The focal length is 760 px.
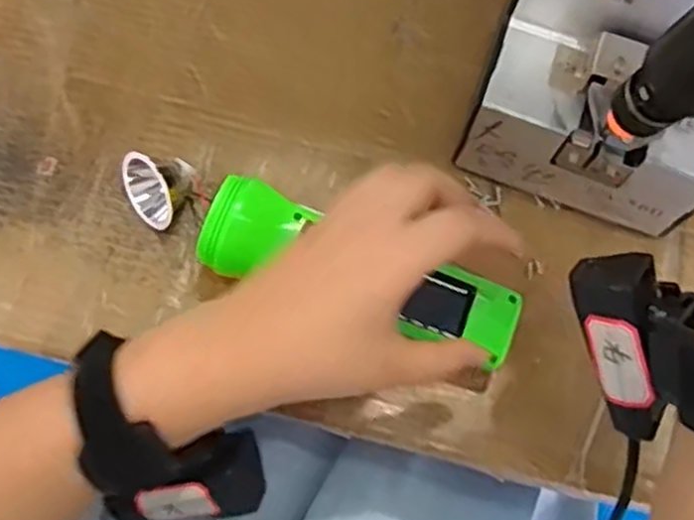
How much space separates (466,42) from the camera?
1.554 ft

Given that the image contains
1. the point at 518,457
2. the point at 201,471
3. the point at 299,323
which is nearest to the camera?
the point at 299,323

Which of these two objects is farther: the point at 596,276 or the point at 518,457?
the point at 518,457

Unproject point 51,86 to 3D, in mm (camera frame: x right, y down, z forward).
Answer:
(-178, -104, 443)

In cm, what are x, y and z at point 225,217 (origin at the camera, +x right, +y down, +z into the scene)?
(-6.0, -2.2, 37.6)

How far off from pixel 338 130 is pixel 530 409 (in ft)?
0.620

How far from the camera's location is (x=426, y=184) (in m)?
0.342

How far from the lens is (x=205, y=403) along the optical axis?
12.70 inches

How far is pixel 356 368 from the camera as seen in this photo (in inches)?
12.81

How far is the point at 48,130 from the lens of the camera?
43.8 centimetres

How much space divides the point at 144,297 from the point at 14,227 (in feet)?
0.273

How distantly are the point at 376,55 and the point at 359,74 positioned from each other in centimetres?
1.8

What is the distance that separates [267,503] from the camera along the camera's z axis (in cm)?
44.1

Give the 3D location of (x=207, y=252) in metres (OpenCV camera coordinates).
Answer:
(-0.069, -0.005, 0.379)

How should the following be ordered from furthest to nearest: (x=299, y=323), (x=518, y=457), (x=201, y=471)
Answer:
(x=518, y=457) → (x=201, y=471) → (x=299, y=323)

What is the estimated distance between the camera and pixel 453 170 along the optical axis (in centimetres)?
44.5

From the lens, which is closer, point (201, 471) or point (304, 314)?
point (304, 314)

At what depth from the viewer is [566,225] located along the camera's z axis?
0.440 metres

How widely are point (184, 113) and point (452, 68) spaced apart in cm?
16.9

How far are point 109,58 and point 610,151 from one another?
297 mm

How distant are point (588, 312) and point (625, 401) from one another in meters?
0.037

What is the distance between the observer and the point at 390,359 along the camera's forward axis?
0.333 meters
